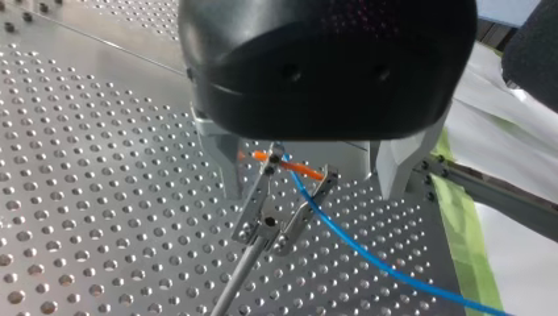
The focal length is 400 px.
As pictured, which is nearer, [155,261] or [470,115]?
[155,261]

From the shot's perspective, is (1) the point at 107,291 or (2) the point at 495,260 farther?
(2) the point at 495,260

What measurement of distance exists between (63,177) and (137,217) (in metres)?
0.07

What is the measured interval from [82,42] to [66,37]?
1.6 cm

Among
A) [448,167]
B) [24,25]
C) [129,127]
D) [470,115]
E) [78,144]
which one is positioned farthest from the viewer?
[470,115]

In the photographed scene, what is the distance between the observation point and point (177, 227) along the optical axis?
1.071ft

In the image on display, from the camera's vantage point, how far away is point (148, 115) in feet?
1.31

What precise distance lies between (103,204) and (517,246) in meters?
0.45

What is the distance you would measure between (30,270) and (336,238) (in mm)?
245

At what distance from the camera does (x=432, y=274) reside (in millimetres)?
393

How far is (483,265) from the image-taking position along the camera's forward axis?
43.1 cm

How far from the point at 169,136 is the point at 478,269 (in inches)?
13.70

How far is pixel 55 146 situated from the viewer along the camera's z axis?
0.33 metres

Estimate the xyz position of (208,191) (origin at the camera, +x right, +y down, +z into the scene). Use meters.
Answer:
(-0.069, 0.019, 0.365)

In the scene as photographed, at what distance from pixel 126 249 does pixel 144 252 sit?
0.01 metres

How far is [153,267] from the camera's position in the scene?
29.5 centimetres

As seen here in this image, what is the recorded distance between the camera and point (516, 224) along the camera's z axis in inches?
19.82

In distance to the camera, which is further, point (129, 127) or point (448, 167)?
point (448, 167)

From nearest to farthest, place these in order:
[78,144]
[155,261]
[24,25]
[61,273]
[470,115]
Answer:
[61,273]
[155,261]
[78,144]
[24,25]
[470,115]

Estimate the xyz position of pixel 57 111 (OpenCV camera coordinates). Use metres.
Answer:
(-0.204, -0.053, 0.361)

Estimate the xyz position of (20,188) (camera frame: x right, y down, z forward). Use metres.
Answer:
(-0.194, 0.014, 0.296)

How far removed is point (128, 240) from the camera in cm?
30.0

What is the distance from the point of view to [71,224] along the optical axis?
29.5cm
